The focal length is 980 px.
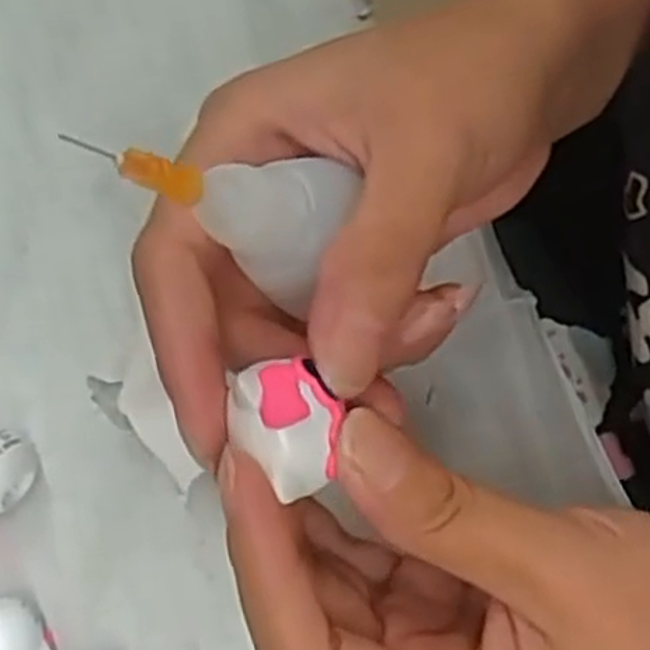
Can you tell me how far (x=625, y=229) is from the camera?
277 millimetres

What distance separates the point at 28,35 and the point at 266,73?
0.432 ft

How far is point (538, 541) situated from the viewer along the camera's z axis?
18.2 cm

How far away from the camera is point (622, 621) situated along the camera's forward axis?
18.0 cm

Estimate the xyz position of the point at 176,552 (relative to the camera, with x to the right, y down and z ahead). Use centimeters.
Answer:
(-4.0, 6.1, 26.1)

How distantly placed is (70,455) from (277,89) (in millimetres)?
124

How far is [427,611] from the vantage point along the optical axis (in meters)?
0.204

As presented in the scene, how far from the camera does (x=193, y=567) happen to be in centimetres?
26.0

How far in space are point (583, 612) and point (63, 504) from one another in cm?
14.8

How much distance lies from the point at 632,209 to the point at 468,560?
13.1 cm

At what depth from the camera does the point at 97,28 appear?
0.999ft

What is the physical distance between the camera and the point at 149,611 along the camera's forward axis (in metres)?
0.258

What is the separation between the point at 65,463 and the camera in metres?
0.269

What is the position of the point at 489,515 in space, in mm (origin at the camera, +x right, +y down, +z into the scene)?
(30, 35, 181)

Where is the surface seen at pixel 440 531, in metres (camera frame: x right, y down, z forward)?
(0.021, 0.038, 0.179)

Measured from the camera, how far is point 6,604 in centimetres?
24.7

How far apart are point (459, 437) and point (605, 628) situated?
0.319 ft
